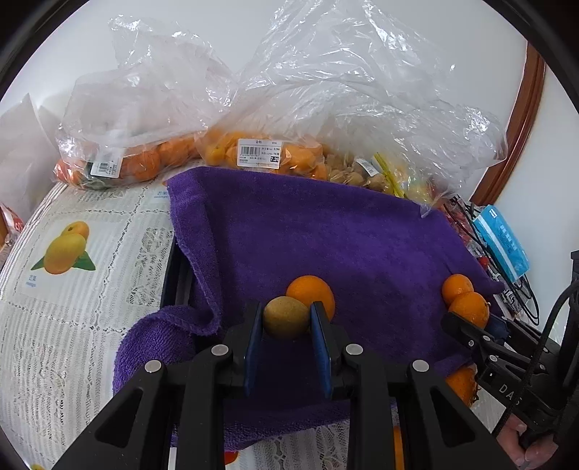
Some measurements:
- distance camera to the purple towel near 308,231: 21.7 cm
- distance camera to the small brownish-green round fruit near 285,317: 10.7 cm
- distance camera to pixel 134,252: 15.5 cm
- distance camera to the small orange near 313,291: 13.2 cm
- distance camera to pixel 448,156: 17.0 cm
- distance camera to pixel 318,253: 20.0 cm
